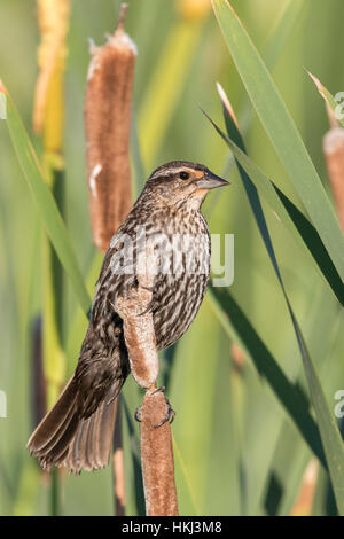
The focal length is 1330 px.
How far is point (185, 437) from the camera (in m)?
0.88
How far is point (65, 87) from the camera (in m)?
0.79
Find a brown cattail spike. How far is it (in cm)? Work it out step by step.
Location: (110, 133)
Edges: (103, 250), (124, 5)
Size in the image = √((124 - 103)² + (250 - 5)²) = 246 px
Actual size ≈ 12.9 cm
Distance from the camera = focal length × actual size / size in the image = 1330 × 12.9 / 246 = 69.7 cm
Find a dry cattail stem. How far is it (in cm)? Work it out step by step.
Location: (153, 399)
Edges: (148, 248), (162, 514)
Size in the image = √((162 - 148)² + (514 - 248)²) = 266 px
Actual size ≈ 12.3 cm
Distance from the camera = focal length × actual size / size in the image = 1330 × 12.3 / 266 = 61.5 cm
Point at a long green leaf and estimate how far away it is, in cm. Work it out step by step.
Location: (266, 366)
Edges: (213, 288), (326, 465)
Size in the image = √((326 - 213)² + (465 - 288)²) = 210 px
Actual size ≈ 11.1 cm
Distance from the camera = focal length × actual size / size in the image = 1330 × 11.1 / 210 = 70.3 cm
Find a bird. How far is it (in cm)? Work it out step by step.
Location: (106, 333)
Edges: (60, 466), (202, 165)
Size in the image = √((202 - 60)² + (466 - 165)²) = 333 px
Actual size ≈ 19.4 cm
Distance from the camera = focal length × actual size / size in the image = 1330 × 19.4 / 333 = 77.5 cm
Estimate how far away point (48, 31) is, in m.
0.77
